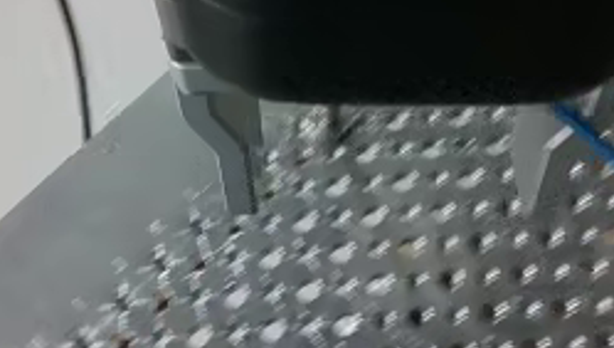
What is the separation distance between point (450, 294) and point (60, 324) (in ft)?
0.49

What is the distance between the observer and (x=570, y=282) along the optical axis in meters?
0.29

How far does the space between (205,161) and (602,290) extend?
169 millimetres

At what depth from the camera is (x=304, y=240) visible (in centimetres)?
30.3

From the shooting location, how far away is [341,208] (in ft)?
1.01

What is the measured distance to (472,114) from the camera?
0.32m

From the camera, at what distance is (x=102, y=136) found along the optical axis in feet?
1.05

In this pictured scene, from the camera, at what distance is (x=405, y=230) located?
0.30 meters

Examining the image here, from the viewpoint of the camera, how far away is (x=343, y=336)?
28.8 cm

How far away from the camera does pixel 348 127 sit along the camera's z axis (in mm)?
321

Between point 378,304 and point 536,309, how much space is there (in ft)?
0.20

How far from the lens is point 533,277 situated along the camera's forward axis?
0.30m

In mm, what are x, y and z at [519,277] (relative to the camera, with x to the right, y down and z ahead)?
(85, 41, 297)

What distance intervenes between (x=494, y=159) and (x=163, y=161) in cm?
13.9

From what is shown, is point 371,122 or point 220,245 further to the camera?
point 371,122

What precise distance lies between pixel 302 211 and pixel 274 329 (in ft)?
0.16

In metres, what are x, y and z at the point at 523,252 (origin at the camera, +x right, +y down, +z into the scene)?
(0.087, 0.032, 0.300)

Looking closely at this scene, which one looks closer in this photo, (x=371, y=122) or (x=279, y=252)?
(x=279, y=252)

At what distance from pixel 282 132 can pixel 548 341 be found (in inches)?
5.38

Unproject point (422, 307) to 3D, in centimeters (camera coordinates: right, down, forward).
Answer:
(4.5, 5.2, 29.2)
